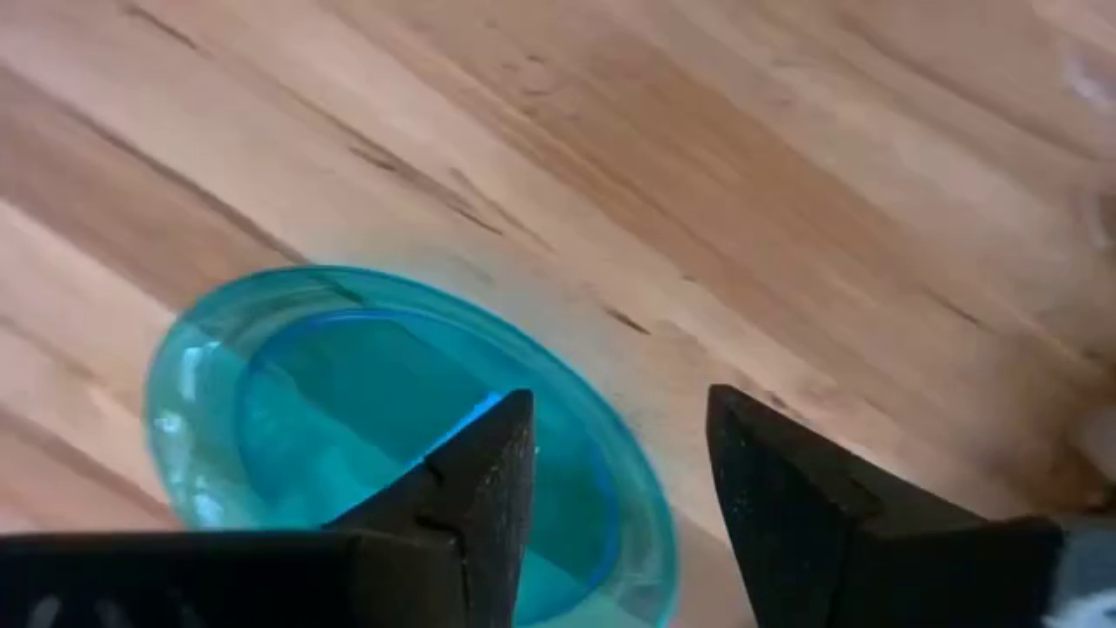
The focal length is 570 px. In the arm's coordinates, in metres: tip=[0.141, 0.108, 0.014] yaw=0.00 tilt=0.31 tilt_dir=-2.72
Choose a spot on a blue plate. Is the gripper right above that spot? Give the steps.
Blue plate: at (349, 419)
Where the gripper would land: (647, 336)
Offset right in the image ~ -0.082 m
Offset up in the image ~ -0.036 m
Image right, in the arm's axes = (cos(yaw), sin(yaw)) = (cos(0.00), sin(0.00)) = (1.000, 0.000)
Image up, in the arm's axes = (-sin(yaw), cos(yaw)) = (0.000, 1.000)
Move = offset right * image right + offset up * image up = -0.082 * (1.000, 0.000) + (-0.036) * (0.000, 1.000) = (-0.082, -0.036) m
New position = tip + move = (0.141, 0.108) + (-0.082, -0.036) = (0.059, 0.072) m
Length of the move = sqrt((-0.082)**2 + (-0.036)**2) = 0.090 m
Lined up (within 0.02 m)? 0.090 >= 0.02, so no
